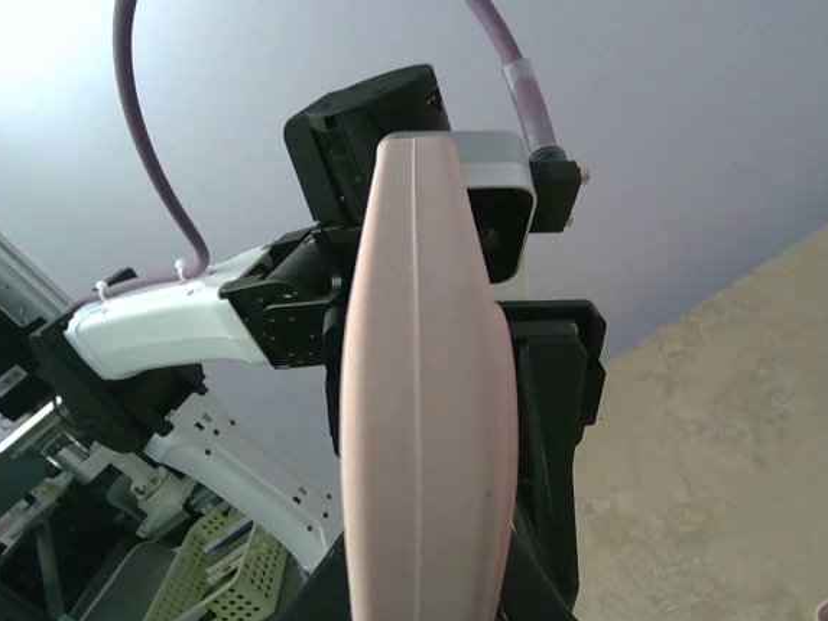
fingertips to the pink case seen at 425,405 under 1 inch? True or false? false
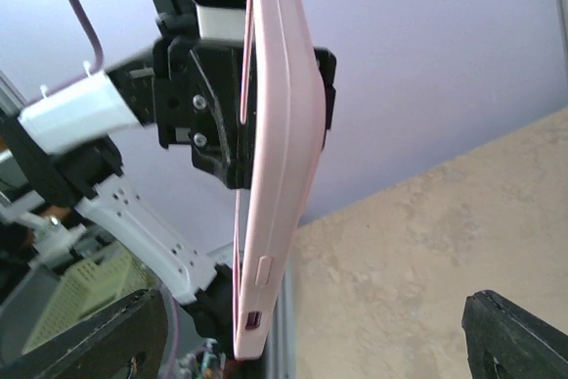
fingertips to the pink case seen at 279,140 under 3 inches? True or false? true
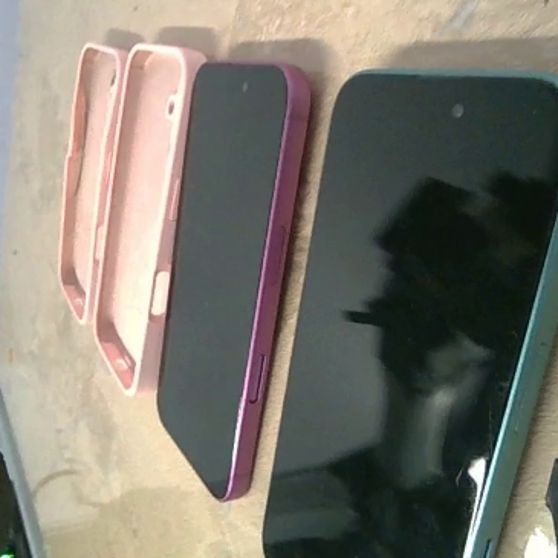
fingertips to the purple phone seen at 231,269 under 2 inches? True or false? false
